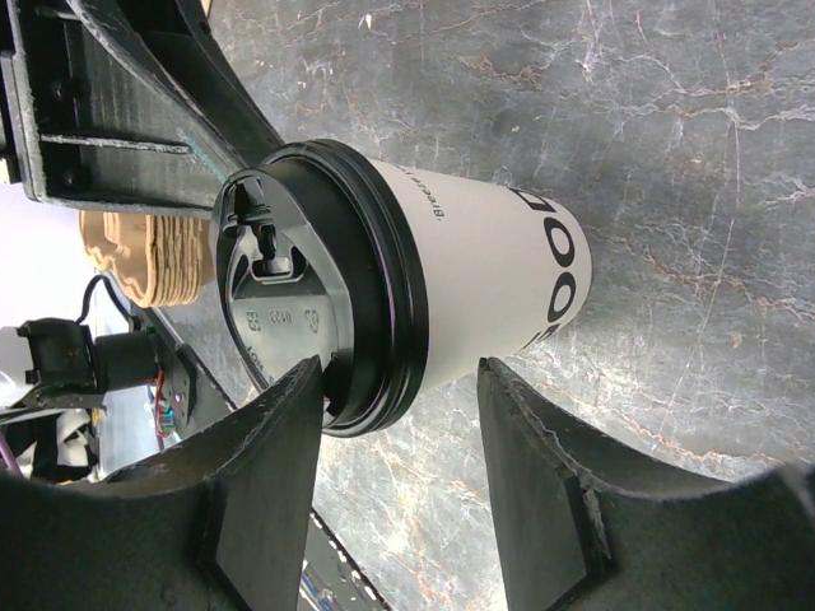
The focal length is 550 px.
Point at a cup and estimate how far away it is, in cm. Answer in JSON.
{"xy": [403, 270], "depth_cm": 13.1}
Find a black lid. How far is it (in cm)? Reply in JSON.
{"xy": [320, 274], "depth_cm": 13.1}
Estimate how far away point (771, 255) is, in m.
0.171
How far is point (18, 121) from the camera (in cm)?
17.9
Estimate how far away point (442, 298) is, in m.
0.138
